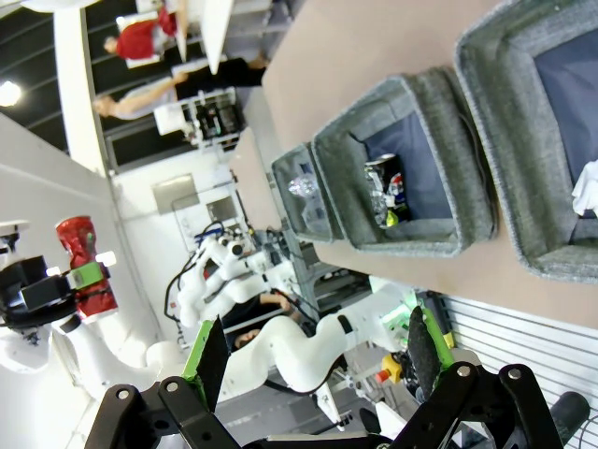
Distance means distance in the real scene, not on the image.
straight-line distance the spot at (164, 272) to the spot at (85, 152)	2.6 metres
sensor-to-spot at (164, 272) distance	5.9 metres
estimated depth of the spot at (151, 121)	5.6 metres
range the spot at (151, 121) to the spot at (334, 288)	5.1 metres
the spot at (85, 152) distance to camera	4.9 metres
